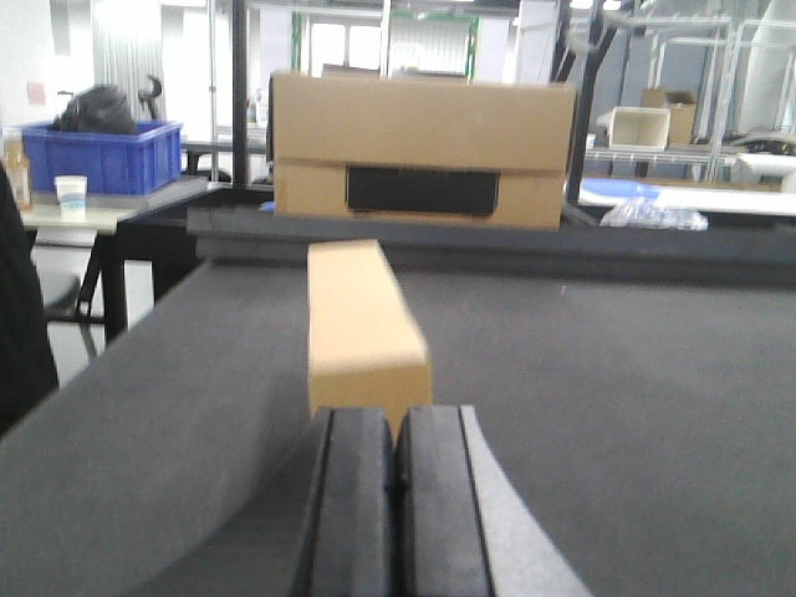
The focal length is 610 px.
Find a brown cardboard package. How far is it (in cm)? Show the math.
Pixel: (368, 351)
Opposite edges: (308, 339), (422, 338)
Size in the image = sqrt((422 - 308)**2 + (339 - 338)**2) = 114 px
True size ~ 5.9 cm
Depth = focal length * true size / size in the image = 610 * 5.9 / 114 = 31.6 cm
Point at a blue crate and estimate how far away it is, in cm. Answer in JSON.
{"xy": [126, 164], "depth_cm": 159.1}
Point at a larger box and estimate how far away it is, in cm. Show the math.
Pixel: (474, 154)
Opposite edges: (274, 145), (567, 157)
Size in the image = sqrt((567 - 274)**2 + (157 - 145)**2) = 293 px
True size ~ 46.8 cm
Depth = focal length * true size / size in the image = 610 * 46.8 / 293 = 97.4 cm
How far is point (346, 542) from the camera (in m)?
0.079
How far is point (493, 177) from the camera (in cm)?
99.3
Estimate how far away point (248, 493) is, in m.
0.421
